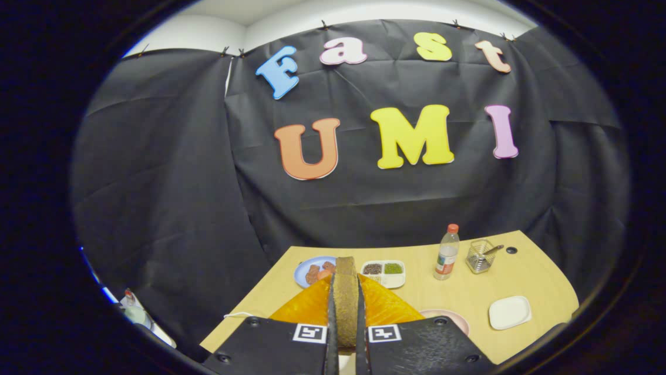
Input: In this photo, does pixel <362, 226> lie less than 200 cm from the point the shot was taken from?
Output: yes
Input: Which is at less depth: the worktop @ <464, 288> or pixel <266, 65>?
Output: the worktop @ <464, 288>
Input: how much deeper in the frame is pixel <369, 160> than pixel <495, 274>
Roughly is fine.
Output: 44 cm
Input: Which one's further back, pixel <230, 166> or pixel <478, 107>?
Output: pixel <230, 166>
